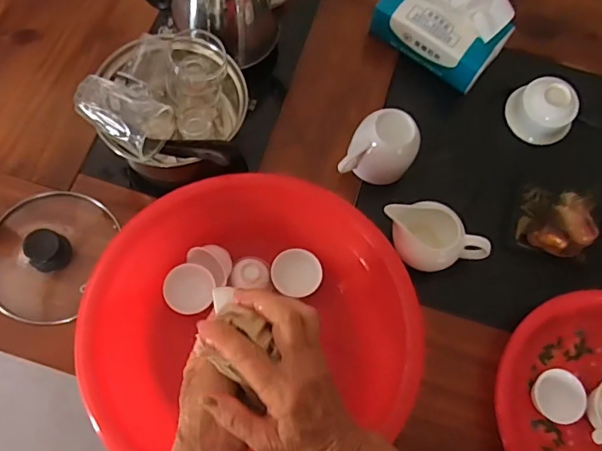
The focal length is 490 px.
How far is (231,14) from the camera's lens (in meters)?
0.595

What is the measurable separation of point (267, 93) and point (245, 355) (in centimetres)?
50.6

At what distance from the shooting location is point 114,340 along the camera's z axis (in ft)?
1.419

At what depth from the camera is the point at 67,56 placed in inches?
25.51

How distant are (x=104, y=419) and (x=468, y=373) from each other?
0.368 m

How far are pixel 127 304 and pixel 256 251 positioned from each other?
0.151 m

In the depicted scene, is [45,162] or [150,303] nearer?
[150,303]

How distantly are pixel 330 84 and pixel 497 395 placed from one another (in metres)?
0.424

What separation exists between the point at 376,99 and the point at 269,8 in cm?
17.0

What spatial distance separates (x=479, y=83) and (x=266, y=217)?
13.95 inches

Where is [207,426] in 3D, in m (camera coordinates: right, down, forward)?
(-0.066, 0.142, 0.330)

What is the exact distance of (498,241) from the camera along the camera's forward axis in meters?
0.595

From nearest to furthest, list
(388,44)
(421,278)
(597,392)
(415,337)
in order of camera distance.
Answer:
(415,337), (597,392), (421,278), (388,44)

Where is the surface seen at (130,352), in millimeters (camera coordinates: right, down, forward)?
(-161, 120, 445)

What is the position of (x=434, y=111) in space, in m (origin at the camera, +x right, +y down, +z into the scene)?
(0.173, -0.145, 0.663)

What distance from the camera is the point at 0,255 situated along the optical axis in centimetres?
55.6

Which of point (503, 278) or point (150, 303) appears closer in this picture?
point (150, 303)

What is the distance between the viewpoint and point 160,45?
0.538 m

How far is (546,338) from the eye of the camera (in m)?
0.540

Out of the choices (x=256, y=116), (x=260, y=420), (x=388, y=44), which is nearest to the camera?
(x=260, y=420)

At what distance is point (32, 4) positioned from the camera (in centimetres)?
66.7

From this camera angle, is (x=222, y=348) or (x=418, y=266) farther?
(x=418, y=266)

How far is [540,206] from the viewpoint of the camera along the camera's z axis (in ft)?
2.010
